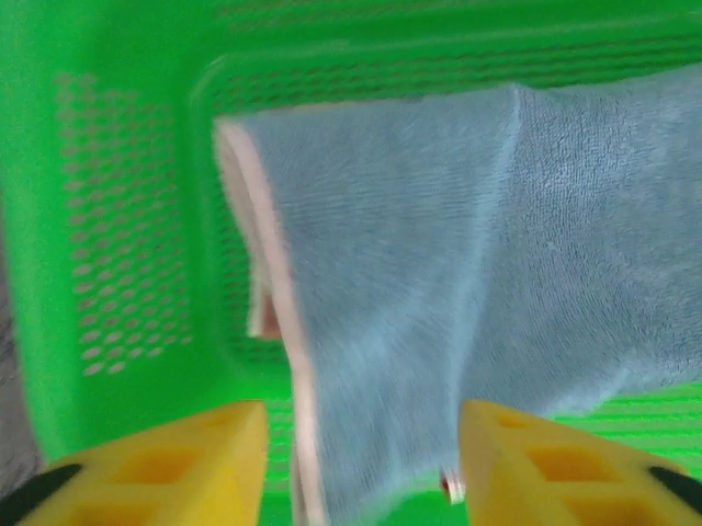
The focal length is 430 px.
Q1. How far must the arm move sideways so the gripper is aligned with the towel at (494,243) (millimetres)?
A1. 59 mm right

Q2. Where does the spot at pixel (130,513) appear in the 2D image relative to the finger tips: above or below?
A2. below

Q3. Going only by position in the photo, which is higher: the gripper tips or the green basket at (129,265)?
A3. the green basket at (129,265)

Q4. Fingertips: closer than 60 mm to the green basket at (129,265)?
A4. no

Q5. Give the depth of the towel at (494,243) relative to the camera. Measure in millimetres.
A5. approximately 193 mm

